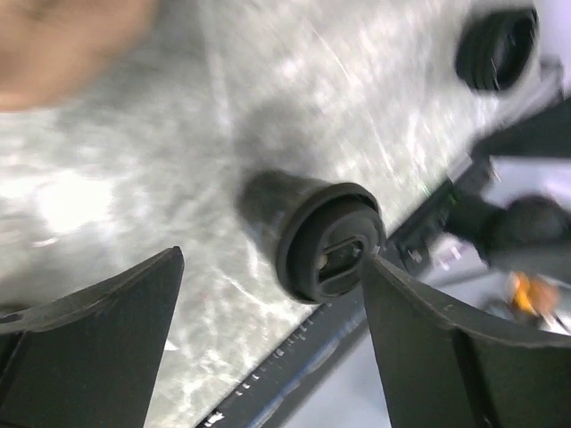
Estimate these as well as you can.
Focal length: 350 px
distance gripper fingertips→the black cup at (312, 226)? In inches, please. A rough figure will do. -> Roughly 3 inches
